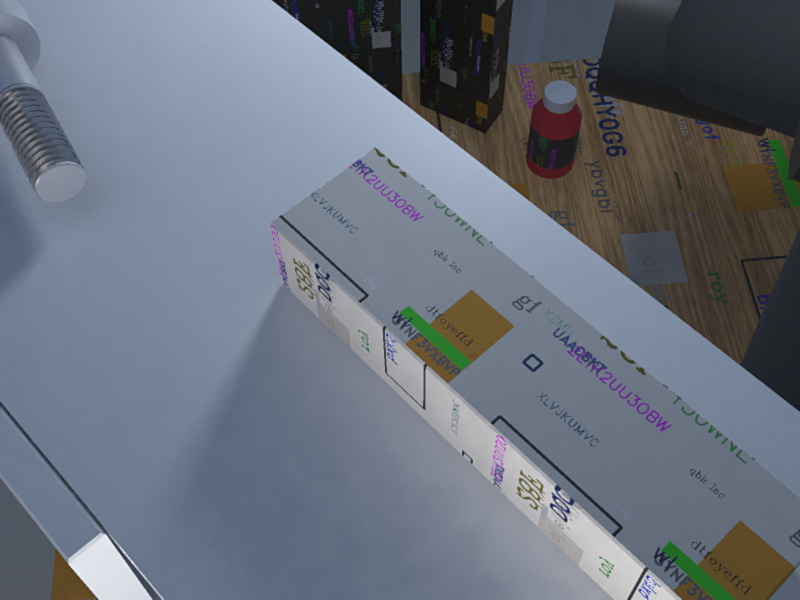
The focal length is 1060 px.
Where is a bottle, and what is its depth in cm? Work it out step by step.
Pixel: (554, 131)
Opposite edges: (530, 125), (578, 133)
Size in pixels = √((578 − 530)² + (133 − 125)²) = 49 px
Physical size ≈ 4.7 cm
Depth = focal length × physical size / size in pixels = 1060 × 4.7 / 49 = 101.7 cm
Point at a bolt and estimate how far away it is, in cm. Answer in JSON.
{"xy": [33, 113], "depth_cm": 39.4}
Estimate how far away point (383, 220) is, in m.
0.352
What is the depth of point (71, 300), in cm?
38.2
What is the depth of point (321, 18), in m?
0.960
